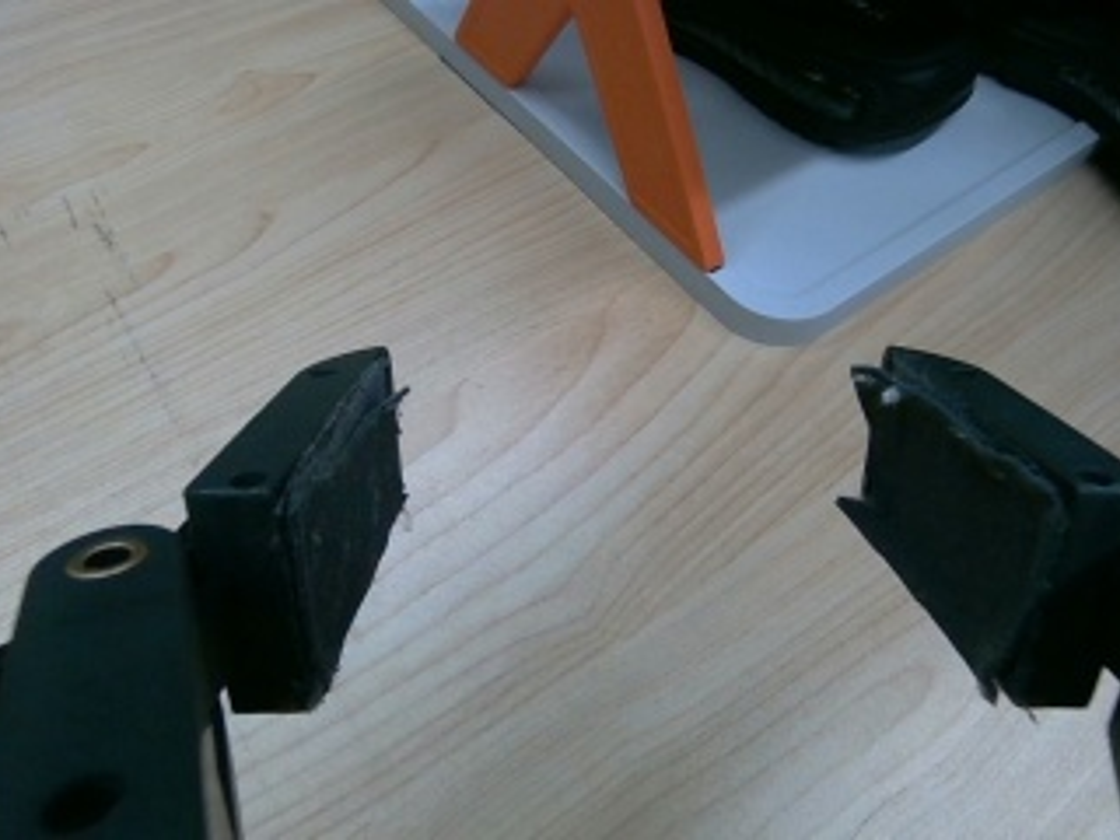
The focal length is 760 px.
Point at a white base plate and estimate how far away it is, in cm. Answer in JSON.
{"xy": [834, 218], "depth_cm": 24.6}
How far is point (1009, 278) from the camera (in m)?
0.246
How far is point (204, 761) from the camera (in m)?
0.052
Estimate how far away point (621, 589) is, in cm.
18.7
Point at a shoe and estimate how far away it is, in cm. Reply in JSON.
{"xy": [855, 68], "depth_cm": 24.6}
